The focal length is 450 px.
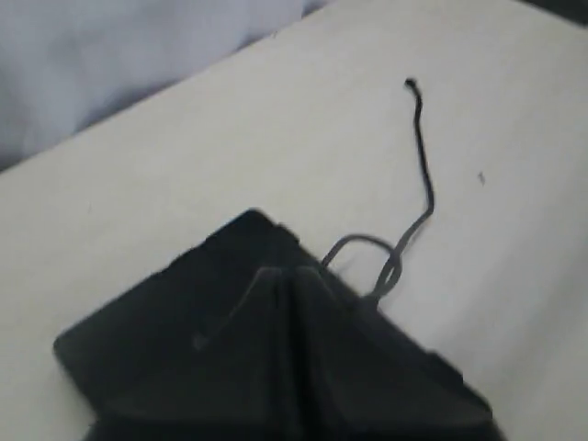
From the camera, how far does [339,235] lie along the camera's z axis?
489 millimetres

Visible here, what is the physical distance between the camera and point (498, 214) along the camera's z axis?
525mm

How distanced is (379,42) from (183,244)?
483 millimetres

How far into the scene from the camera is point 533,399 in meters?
0.396

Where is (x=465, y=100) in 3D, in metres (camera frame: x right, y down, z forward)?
(0.250, -0.145, 0.659)

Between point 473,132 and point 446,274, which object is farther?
point 473,132

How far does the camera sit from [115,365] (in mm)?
335

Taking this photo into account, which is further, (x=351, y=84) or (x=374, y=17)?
(x=374, y=17)

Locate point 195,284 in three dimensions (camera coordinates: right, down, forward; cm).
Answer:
(-8.2, 7.0, 38.0)

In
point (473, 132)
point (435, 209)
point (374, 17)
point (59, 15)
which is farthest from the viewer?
point (374, 17)

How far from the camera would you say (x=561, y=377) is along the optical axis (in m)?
0.410

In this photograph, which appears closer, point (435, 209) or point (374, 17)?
point (435, 209)

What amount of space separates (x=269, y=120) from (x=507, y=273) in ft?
1.109

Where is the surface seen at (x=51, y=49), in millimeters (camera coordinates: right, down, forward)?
(-248, -156, 472)

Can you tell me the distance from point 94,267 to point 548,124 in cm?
60.8

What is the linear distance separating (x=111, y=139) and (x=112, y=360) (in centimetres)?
31.0

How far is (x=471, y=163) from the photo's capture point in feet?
1.886

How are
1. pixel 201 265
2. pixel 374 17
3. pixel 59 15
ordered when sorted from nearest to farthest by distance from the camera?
pixel 201 265, pixel 59 15, pixel 374 17

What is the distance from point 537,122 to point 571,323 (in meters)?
0.307

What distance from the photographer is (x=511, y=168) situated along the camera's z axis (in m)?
0.575

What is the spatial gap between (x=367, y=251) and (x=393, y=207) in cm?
7.2

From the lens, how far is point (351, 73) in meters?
0.684

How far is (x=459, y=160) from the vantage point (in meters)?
0.578
